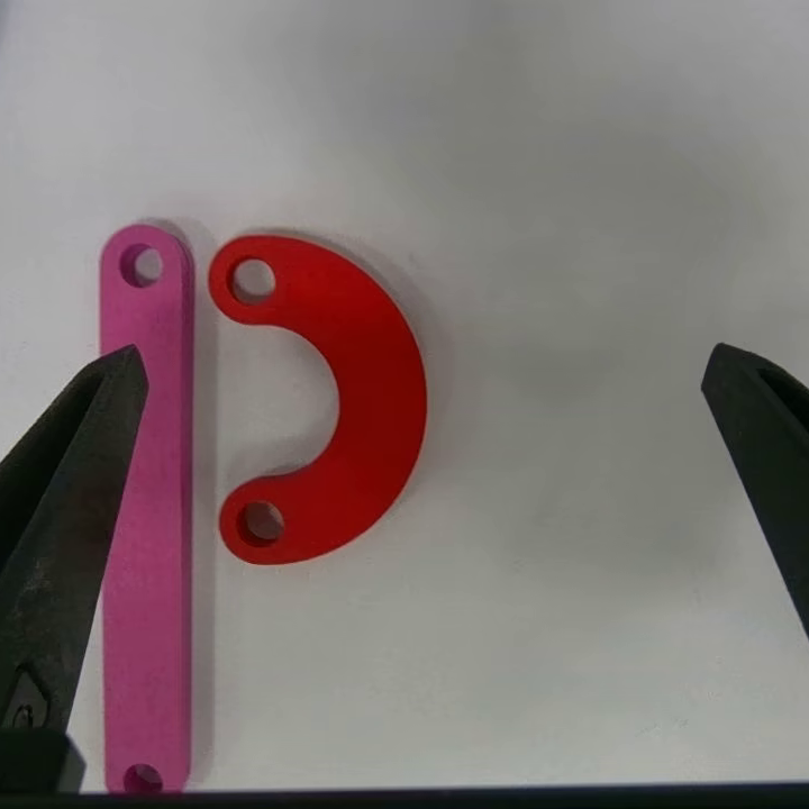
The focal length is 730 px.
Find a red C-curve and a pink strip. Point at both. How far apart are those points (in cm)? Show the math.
Red C-curve: pixel (348, 405), depth: about 14.9 cm
Pink strip: pixel (147, 505), depth: about 15.4 cm
Gap in the image plane: about 4.8 cm
Depth gap = 15.4 - 14.9 = 0.5 cm
Straight-line distance = sqrt(gap in the image plane^2 + depth gap^2) = sqrt(4.8^2 + 0.5^2) = 4.8 cm
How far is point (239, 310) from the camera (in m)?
0.151
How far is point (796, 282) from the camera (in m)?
0.146
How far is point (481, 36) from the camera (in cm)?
14.9
